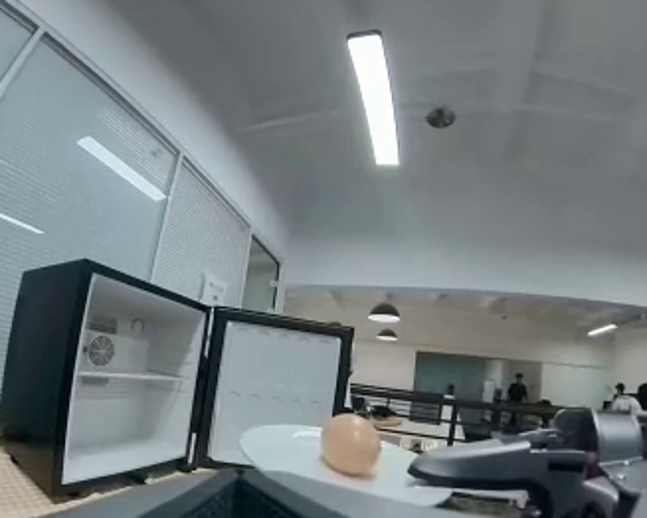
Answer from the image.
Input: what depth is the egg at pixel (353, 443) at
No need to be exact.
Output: approx. 0.19 meters
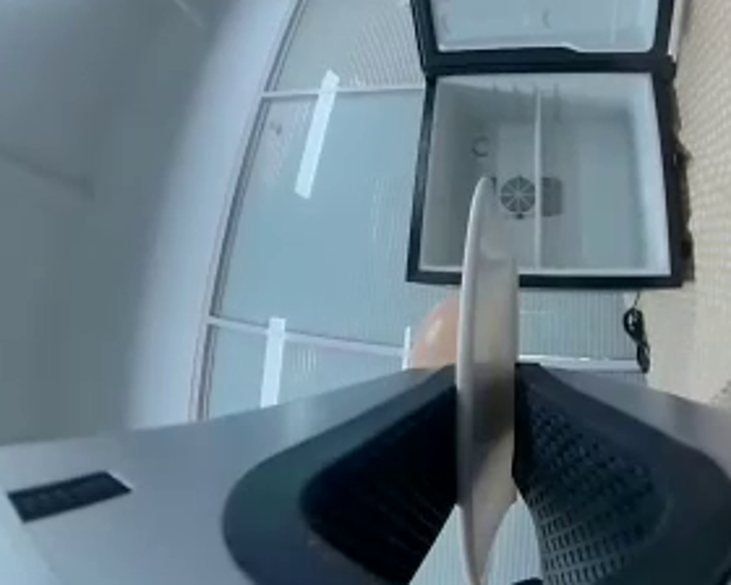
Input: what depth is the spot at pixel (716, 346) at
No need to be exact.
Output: approx. 0.42 meters
